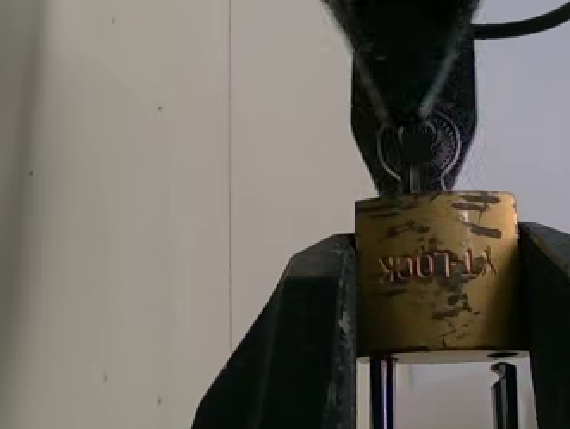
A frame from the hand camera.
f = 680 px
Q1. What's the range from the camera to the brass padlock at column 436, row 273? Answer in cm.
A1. 9.0

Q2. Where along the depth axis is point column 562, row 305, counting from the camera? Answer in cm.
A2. 7.7

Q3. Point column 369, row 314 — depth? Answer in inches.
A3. 3.6

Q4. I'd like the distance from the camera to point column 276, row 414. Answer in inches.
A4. 2.6

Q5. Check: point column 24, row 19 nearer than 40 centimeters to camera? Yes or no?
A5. Yes

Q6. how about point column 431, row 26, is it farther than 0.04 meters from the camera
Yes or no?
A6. Yes

